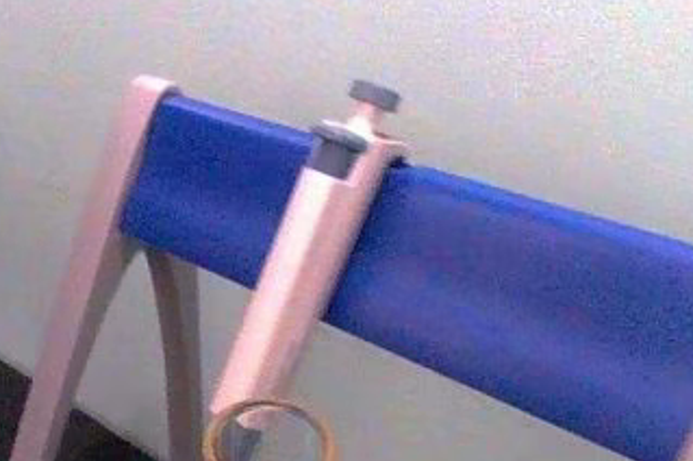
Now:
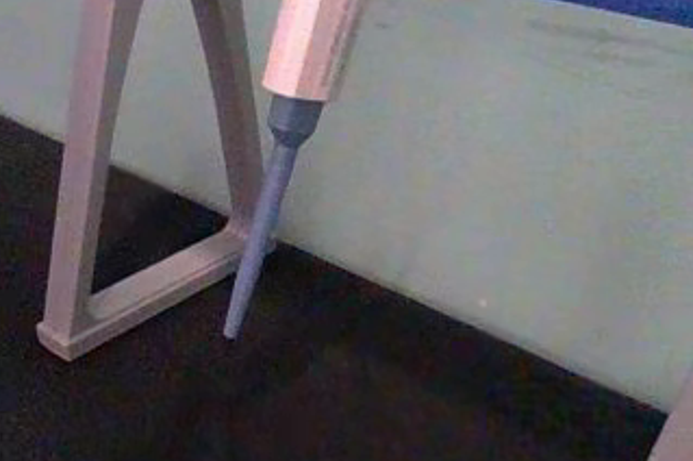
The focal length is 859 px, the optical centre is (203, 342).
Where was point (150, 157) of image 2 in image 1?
[100, 401]
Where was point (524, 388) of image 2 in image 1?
out of view
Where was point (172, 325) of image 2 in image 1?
out of view
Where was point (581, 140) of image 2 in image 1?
[484, 456]
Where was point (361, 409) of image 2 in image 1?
out of view
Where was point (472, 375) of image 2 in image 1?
out of view
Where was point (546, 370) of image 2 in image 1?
out of view
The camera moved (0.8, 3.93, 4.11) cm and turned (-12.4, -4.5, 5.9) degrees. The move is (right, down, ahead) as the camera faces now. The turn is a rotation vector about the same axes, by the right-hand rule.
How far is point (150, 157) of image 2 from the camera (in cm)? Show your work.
Same point in image 1: (100, 401)
Lens distortion: small
Corrected for the turn = (100, 401) rotated by (12.4, 4.5, -5.9) degrees = (165, 221)
Shift in y = 221 - 157 = 64 px
Pixels from centre = 221 - 342 = -121 px
Depth = (focal length · move down - pixels from centre · move ahead) / shift = (859 · 3.93 - (-121) · 4.11) / 64 = (3375.87 - (-497.31)) / 64 = 3873.18 / 64 = 60.5 cm
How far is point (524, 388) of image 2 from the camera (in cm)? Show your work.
Same point in image 1: out of view, so can't triangulate
Depth ≈ 41.8 cm
